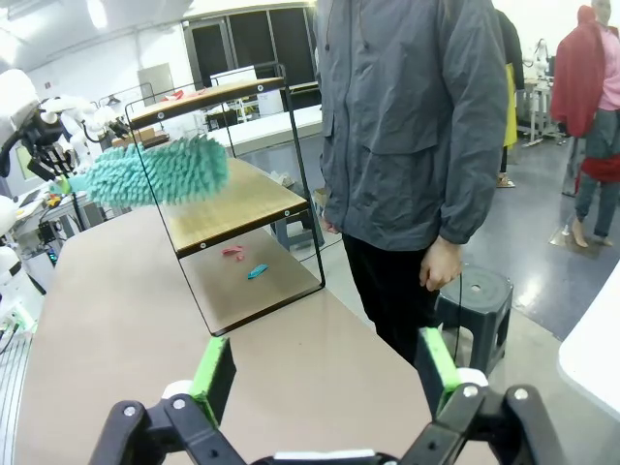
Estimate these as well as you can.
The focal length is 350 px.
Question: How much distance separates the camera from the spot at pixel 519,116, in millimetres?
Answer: 3583 millimetres

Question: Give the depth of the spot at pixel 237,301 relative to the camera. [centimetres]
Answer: 59.4 centimetres

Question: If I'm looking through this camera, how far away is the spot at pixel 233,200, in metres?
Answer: 0.564 metres

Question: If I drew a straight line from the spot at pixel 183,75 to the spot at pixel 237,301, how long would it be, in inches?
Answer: 251.5 inches

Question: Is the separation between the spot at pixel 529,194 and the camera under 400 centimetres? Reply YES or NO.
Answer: YES

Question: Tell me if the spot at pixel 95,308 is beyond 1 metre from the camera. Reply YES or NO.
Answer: NO

